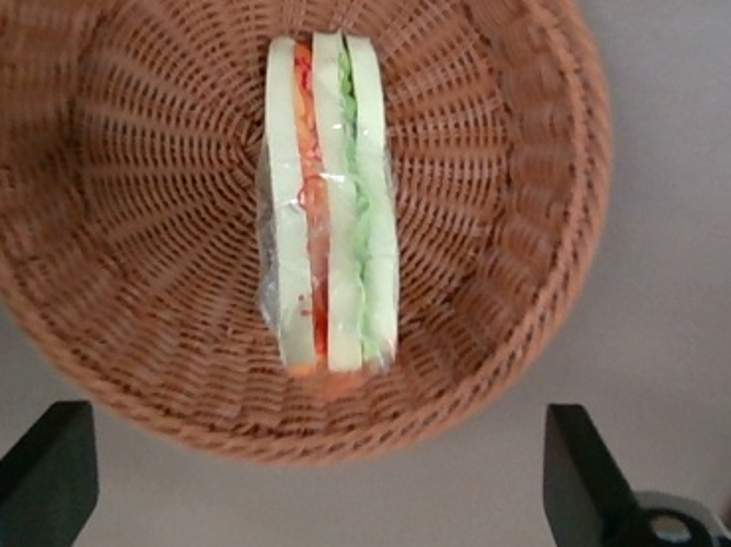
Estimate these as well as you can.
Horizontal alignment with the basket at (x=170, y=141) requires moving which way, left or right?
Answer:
The answer is left.
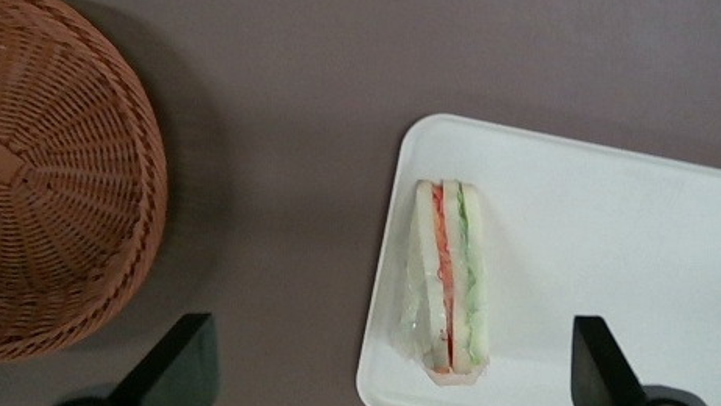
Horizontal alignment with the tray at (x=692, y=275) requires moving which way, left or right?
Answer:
The answer is right.
